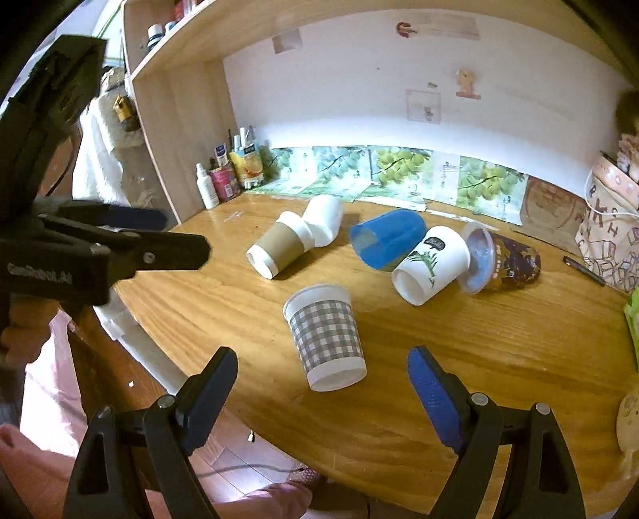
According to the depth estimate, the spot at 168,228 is 603 mm from the camera.
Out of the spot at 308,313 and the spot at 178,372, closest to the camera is the spot at 308,313.
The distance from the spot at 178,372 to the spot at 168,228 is 552 mm.
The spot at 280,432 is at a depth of 196 mm.
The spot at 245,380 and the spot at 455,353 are 224 mm apart.
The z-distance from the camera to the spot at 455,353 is 227 mm.
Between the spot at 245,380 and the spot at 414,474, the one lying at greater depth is the spot at 245,380.
